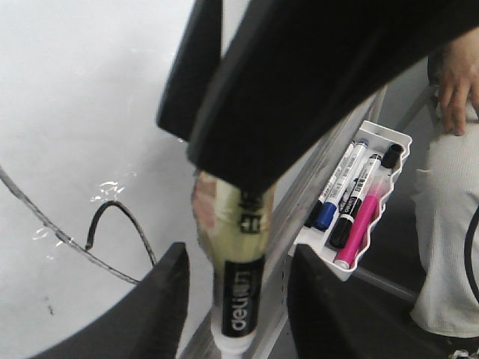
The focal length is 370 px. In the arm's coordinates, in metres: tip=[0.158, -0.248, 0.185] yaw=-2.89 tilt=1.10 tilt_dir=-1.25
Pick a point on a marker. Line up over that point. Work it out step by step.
Marker: at (239, 284)
Where the gripper would land: (238, 269)
Error right in the picture: about 0.001 m
Error up in the picture: about -0.012 m
Picture right, in the arm's axes = (cos(yaw), sin(yaw)) = (cos(-2.89), sin(-2.89)) = (-0.969, -0.249)
Picture up, in the arm's axes = (-sin(yaw), cos(yaw)) = (0.249, -0.969)
Move = error right * picture right + error up * picture up = 0.001 * (-0.969, -0.249) + (-0.012) * (0.249, -0.969) = (-0.004, 0.011) m
Goal = tip + move = (0.158, -0.248) + (-0.004, 0.011) = (0.154, -0.237) m
Distance to move = sqrt((-0.004)^2 + 0.011^2) = 0.012 m
Lined up to begin with (within 0.02 m)? 0.012 < 0.02, so yes
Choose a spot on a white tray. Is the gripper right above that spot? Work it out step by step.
White tray: at (345, 272)
Where the gripper would land: (238, 269)
Error right in the picture: about 0.083 m
Error up in the picture: about 0.110 m
Picture right, in the arm's axes = (cos(yaw), sin(yaw)) = (cos(-2.89), sin(-2.89)) = (-0.969, -0.249)
Picture up, in the arm's axes = (-sin(yaw), cos(yaw)) = (0.249, -0.969)
Move = error right * picture right + error up * picture up = 0.083 * (-0.969, -0.249) + 0.110 * (0.249, -0.969) = (-0.053, -0.127) m
Goal = tip + move = (0.158, -0.248) + (-0.053, -0.127) = (0.105, -0.375) m
Distance to move = sqrt((-0.053)^2 + (-0.127)^2) = 0.138 m
Lined up (within 0.02 m)? 0.138 >= 0.02, so no
